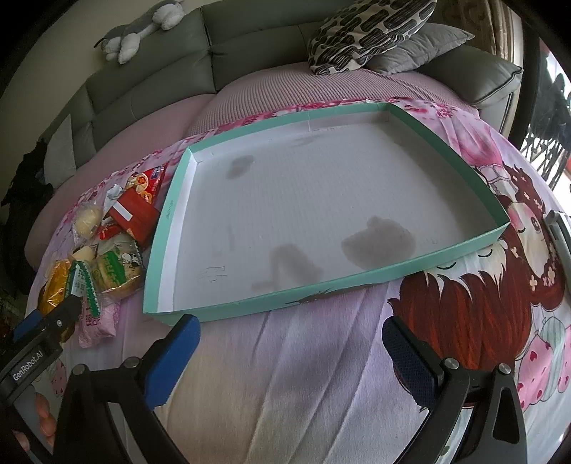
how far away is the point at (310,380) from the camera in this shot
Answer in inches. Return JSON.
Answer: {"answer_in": 5}
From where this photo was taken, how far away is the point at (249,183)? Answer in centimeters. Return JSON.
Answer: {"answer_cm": 22}
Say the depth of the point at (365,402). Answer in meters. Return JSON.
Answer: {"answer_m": 0.10}
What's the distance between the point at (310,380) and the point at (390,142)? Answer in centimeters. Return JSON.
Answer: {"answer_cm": 26}
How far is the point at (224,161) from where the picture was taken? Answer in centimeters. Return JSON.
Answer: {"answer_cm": 26}
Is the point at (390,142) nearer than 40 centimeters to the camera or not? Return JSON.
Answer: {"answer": true}
